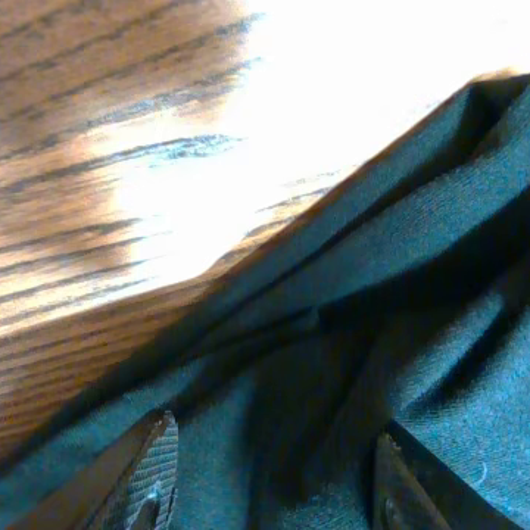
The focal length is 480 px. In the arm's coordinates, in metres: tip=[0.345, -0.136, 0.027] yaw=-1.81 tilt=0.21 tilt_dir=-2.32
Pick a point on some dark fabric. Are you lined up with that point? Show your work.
Dark fabric: at (493, 304)
Spot straight below the gripper: (247, 329)
Offset right in the image ~ 0.055 m
Offset up in the image ~ 0.014 m
Image right, in the arm's axes = (cos(yaw), sin(yaw)) = (cos(-1.81), sin(-1.81)) = (-0.237, -0.972)
Image up, in the arm's axes = (-sin(yaw), cos(yaw)) = (0.972, -0.237)
Move = offset right * image right + offset up * image up = 0.055 * (-0.237, -0.972) + 0.014 * (0.972, -0.237) = (0.001, -0.057) m
New position = tip + move = (0.345, -0.136) + (0.001, -0.057) = (0.346, -0.193) m
Distance to move = sqrt(0.001**2 + (-0.057)**2) = 0.057 m
Lined up (within 0.02 m)? 0.057 >= 0.02, so no
